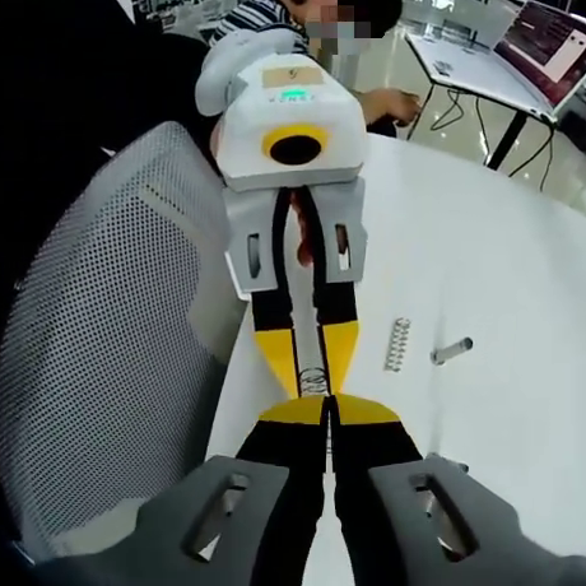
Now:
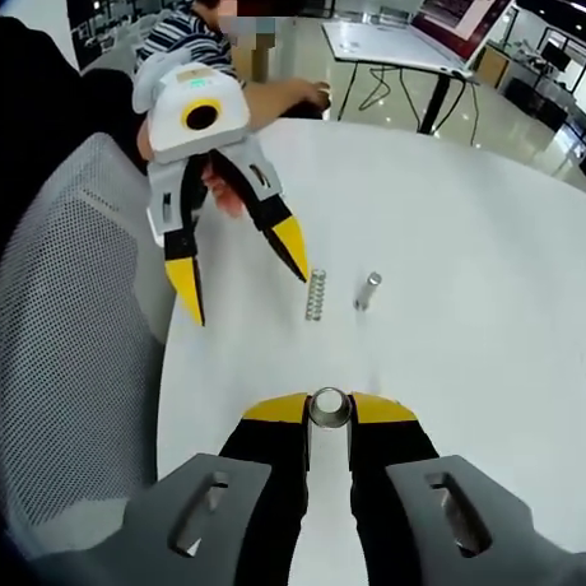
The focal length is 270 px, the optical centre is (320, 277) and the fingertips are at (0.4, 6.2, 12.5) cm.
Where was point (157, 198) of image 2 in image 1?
[238, 237]
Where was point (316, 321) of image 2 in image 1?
[395, 372]
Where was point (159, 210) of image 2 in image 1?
[244, 259]
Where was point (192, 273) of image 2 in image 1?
[291, 345]
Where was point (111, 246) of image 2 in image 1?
[175, 256]
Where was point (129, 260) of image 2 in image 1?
[193, 273]
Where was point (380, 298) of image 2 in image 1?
[460, 358]
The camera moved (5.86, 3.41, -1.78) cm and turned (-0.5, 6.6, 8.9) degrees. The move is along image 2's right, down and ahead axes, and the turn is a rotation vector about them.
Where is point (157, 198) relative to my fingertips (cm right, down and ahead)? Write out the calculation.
In image 1: (238, 237)
Lens distortion: too large to triangulate
Depth ≈ 16.6 cm
Right of the camera ≈ -11.9 cm
Down from the camera ≈ -5.8 cm
From the fingertips = (right, down, depth) - fingertips = (-11.9, -5.8, 16.6) - (0.4, 6.2, 12.5) = (-12.3, -12.0, 4.1) cm
Would the fingertips close on that exact spot? no
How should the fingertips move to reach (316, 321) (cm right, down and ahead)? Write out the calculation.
In image 1: (395, 372)
Lens distortion: too large to triangulate
Depth ≈ 26.3 cm
Right of the camera = (x - centre x) × depth / focal length = (316 - 320) × 26.3 / 270 = -0.4 cm
Down from the camera = (y - centre y) × depth / focal length = (321 - 277) × 26.3 / 270 = 4.3 cm
From the fingertips = (right, down, depth) - fingertips = (-0.4, 4.3, 26.3) - (0.4, 6.2, 12.5) = (-0.8, -1.9, 13.8) cm
Would the fingertips close on that exact spot? no
